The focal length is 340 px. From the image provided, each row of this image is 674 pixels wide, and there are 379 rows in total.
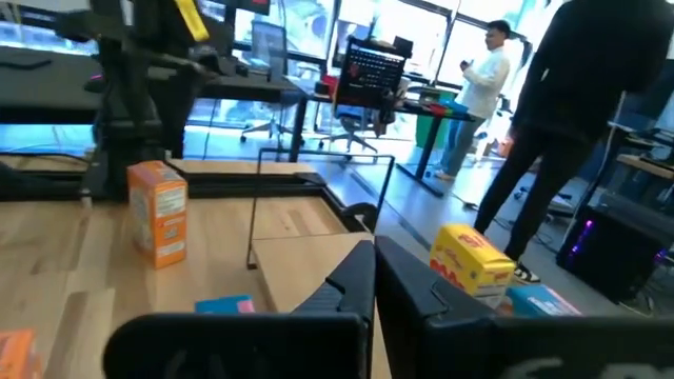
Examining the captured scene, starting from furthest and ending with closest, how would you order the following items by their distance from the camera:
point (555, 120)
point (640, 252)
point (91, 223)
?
point (640, 252) → point (555, 120) → point (91, 223)

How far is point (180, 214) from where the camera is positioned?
0.44 metres

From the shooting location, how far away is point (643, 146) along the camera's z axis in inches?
107.78

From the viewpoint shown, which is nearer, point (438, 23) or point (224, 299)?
point (224, 299)

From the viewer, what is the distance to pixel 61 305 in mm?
370

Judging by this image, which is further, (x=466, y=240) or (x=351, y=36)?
(x=351, y=36)

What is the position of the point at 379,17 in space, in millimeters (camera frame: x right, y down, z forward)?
(407, -1871, 3668)

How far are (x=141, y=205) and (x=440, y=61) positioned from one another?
4.39m

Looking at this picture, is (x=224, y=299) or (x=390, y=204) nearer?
(x=224, y=299)

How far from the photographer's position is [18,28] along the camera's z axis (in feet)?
8.45

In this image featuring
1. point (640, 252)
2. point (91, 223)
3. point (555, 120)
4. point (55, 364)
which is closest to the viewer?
point (55, 364)

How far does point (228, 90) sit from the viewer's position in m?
1.01

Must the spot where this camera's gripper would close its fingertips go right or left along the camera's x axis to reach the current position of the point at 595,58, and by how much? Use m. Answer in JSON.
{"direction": "right", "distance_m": 1.129}

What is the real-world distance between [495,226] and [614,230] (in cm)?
79.7

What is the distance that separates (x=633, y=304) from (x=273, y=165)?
2.65 meters

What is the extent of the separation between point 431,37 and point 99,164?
4.13 metres

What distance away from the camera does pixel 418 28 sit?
391.8 cm

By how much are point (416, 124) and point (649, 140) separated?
6.494ft

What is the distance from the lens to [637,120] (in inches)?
110.82

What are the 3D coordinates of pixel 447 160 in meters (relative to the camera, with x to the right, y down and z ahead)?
(1.106, -0.316, 3.590)

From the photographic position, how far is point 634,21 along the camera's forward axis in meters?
1.41

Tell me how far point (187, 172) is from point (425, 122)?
3.26m

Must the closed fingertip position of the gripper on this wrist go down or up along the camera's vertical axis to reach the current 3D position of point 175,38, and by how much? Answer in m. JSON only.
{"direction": "up", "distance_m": 0.187}

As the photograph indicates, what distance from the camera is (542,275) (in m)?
2.31

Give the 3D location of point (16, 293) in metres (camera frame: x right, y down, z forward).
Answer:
(-0.359, 0.113, 0.373)

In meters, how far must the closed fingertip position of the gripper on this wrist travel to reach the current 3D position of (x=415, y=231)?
2.46

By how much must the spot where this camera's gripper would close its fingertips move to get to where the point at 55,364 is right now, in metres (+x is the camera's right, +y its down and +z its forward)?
(-0.277, 0.143, 0.205)
